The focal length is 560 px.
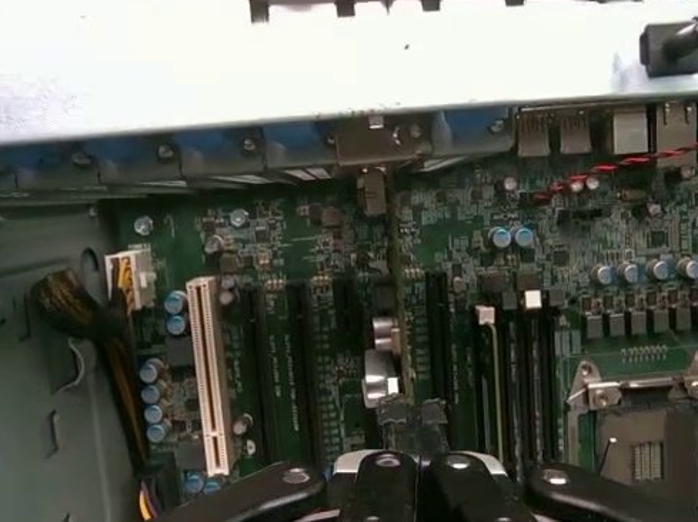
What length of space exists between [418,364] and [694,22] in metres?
0.185

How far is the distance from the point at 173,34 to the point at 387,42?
0.036 m

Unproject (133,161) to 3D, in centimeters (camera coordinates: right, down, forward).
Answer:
(-5.2, -2.4, 13.8)

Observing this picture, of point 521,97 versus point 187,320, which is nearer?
point 521,97

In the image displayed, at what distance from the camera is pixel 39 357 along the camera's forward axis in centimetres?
19.6

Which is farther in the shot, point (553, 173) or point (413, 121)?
point (553, 173)

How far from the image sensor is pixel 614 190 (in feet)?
0.807

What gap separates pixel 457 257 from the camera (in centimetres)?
25.0

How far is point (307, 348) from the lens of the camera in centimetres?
25.4

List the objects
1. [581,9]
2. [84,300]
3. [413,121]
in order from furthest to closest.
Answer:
[84,300], [413,121], [581,9]

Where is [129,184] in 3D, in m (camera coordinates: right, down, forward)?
(-0.057, -0.020, 0.149)

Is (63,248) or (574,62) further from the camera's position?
(63,248)

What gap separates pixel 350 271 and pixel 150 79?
16.3 centimetres

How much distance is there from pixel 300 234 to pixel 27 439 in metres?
0.125

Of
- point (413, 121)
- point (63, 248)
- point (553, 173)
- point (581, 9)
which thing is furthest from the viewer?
point (553, 173)

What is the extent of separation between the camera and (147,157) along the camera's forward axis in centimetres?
13.8

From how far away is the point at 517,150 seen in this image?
23.3 centimetres

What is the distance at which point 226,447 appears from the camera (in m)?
0.247

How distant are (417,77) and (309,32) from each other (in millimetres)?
20

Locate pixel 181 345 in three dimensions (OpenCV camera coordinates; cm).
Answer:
(-7.3, 3.7, 25.0)

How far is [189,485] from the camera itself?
0.256m

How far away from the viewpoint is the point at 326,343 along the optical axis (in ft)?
0.837

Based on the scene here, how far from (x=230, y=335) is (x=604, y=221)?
6.92 inches
